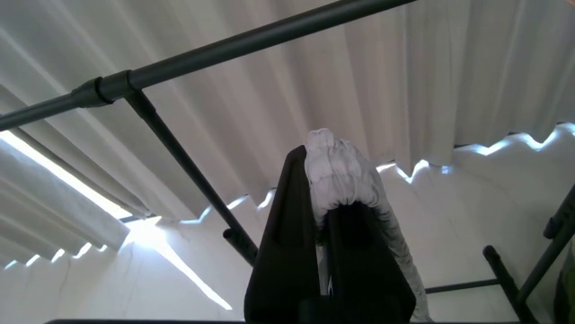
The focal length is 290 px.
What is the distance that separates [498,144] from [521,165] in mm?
148

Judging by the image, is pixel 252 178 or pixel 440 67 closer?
pixel 440 67

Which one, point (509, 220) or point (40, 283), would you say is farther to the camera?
point (40, 283)

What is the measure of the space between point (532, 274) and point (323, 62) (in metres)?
0.946

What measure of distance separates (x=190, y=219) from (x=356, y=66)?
4.164ft

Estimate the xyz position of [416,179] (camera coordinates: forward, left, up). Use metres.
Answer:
(1.479, -0.655, -0.080)

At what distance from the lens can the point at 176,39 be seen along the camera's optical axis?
1.044 m

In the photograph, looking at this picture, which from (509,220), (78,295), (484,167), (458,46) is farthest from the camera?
(78,295)

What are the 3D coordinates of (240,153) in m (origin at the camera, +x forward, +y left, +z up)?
(1.463, 0.234, 0.051)

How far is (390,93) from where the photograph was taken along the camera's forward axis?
1210mm

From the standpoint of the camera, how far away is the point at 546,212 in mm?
1193

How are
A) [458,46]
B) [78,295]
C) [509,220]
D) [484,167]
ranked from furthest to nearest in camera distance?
1. [78,295]
2. [484,167]
3. [509,220]
4. [458,46]

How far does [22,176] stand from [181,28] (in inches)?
43.18

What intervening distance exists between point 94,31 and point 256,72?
576 mm

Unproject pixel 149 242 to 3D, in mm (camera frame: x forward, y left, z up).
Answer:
(1735, 822, -471)

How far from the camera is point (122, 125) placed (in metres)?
1.292

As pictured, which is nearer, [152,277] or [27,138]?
[27,138]

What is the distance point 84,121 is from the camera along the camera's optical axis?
4.098 feet

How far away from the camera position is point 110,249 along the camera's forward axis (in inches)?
70.70

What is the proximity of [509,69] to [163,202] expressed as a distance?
175.2 centimetres

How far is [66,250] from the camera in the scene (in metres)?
1.833

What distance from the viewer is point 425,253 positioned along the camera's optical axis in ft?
4.046

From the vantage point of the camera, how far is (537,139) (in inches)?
54.93
